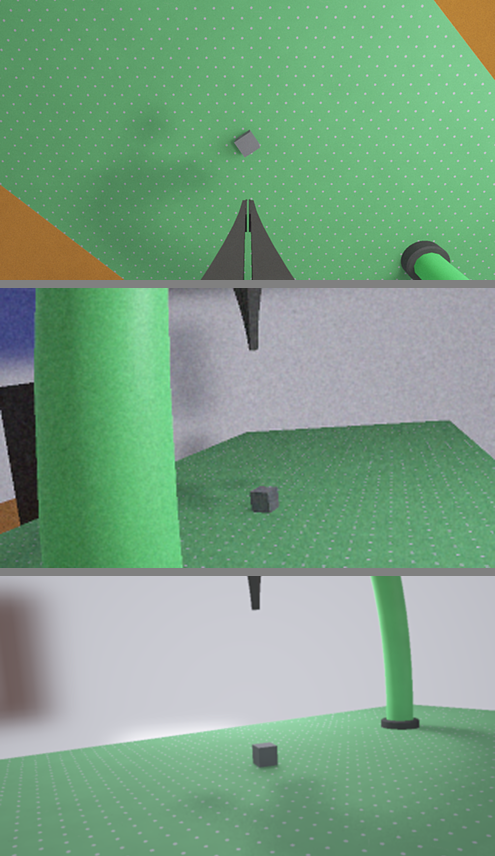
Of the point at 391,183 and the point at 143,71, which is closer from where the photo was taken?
the point at 143,71

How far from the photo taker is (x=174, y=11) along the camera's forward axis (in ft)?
1.181

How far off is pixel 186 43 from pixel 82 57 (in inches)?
7.63

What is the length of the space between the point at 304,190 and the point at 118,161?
1.244ft

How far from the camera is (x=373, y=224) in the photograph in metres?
0.436

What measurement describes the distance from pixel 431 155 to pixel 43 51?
75.7cm

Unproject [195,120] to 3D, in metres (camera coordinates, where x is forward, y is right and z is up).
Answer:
(0.397, -0.099, 0.039)

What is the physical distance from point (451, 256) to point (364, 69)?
1.478 feet

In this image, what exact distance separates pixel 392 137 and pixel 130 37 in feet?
1.709

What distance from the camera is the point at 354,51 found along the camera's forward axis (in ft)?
1.211

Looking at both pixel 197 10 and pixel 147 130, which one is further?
pixel 147 130

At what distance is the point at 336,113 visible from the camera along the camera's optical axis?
391 mm

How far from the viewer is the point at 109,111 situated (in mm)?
396

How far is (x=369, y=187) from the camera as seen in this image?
1.376 ft

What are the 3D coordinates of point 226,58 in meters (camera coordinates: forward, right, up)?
(0.374, -0.037, 0.148)

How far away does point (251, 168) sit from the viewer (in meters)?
0.415

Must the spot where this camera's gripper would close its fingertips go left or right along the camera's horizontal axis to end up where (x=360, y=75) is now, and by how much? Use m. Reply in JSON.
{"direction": "right", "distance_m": 0.205}

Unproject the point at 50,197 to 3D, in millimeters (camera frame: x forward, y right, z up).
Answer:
(432, -412, -119)

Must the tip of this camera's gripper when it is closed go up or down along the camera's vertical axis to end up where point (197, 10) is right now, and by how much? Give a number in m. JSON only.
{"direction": "up", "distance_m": 0.273}

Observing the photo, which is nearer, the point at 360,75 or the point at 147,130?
the point at 360,75

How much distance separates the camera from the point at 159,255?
457 millimetres

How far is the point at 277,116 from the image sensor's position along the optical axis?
39.4 cm

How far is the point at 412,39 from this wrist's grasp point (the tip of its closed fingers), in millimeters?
426

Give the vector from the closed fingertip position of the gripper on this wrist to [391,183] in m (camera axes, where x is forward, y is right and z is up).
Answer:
(0.269, 0.290, -0.039)

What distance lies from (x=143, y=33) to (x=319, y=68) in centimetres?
32.1
